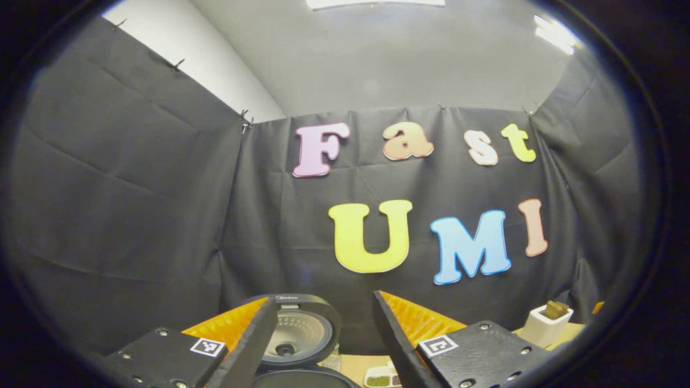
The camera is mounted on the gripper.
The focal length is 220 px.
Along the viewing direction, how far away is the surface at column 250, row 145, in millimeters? 1244mm
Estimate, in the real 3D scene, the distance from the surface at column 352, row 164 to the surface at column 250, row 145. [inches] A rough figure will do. 28in
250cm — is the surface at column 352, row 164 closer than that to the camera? yes
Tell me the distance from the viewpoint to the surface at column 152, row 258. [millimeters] 528mm
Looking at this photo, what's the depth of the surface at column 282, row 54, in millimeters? 2241mm
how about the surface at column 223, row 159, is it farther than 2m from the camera no
